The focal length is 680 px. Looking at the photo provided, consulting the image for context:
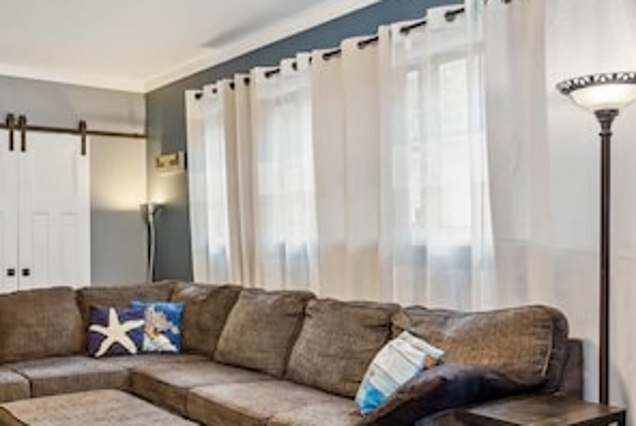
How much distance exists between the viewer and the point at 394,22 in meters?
3.65

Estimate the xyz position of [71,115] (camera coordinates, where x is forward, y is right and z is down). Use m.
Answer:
(5.09, -1.94, -0.78)

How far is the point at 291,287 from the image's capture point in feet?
13.4

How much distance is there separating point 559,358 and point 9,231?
369 centimetres

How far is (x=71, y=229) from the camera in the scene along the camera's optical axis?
5.01 meters

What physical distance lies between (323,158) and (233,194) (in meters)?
0.86

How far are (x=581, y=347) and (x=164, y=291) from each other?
265cm

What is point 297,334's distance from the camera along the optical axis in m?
3.62

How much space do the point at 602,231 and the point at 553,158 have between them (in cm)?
42

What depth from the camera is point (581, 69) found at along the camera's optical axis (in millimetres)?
2944

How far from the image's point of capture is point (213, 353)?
13.2 ft

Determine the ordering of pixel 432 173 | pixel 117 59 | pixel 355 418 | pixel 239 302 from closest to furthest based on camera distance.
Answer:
pixel 355 418
pixel 432 173
pixel 239 302
pixel 117 59

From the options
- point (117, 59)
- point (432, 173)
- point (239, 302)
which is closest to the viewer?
point (432, 173)

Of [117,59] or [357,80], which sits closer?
[357,80]

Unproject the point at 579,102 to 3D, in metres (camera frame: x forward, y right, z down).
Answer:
(2.64, 0.88, -0.38)

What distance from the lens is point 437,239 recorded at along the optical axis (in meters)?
3.35

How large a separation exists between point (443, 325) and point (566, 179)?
0.75m

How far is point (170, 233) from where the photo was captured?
17.3ft

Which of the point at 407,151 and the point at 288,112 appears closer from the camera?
the point at 407,151

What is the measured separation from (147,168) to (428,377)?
3792mm

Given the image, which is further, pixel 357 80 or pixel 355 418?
pixel 357 80

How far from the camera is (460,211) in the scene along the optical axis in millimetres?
3301

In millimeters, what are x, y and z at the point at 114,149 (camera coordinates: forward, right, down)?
(5376, -1674, -528)
